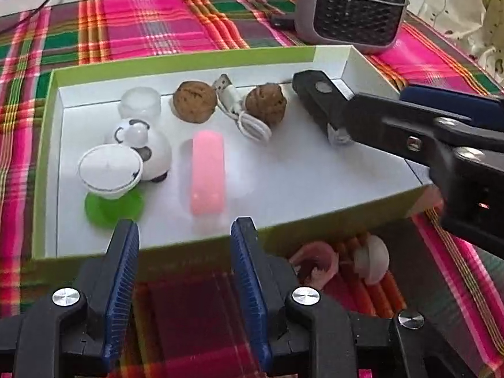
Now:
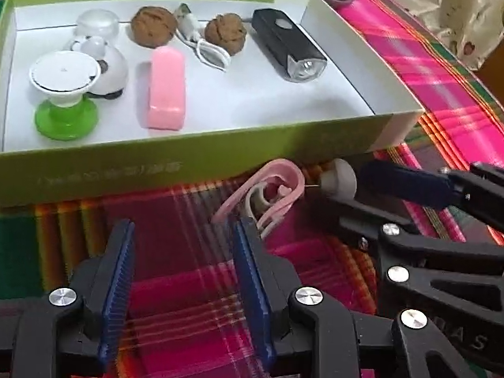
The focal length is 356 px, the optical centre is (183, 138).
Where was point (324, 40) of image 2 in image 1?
hidden
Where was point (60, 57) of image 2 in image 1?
[104, 153]
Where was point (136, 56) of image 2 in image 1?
[179, 135]
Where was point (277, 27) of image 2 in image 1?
[317, 92]
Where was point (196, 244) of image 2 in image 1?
[234, 324]
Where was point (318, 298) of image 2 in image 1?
on the gripper
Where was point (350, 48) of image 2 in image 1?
hidden
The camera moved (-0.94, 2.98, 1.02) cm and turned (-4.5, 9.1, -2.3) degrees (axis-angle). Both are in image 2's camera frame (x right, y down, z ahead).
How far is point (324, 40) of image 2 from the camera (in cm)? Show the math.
In image 1: hidden, so can't triangulate
Estimated depth: about 26.6 cm
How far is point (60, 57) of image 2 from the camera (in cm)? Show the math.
In image 1: (104, 153)
Lens distortion: too large to triangulate
Estimated depth: about 15.9 cm
